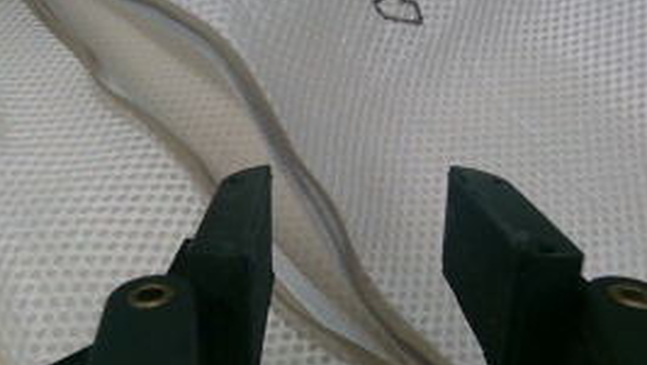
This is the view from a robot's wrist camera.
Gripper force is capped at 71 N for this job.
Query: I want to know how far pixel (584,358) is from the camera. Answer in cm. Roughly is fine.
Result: 7 centimetres
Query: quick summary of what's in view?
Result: White mesh fabric with an open beige-grey zipper running diagonally across it, a small dark heart-like outline near the top, and two black gripper fingers at the bottom.
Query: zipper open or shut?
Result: Open
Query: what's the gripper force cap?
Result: The gripper force cap is 71 N.
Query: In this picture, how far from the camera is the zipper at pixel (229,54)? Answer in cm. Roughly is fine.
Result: 16 centimetres
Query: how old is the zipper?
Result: Can't tell the zipper's age from a photo.
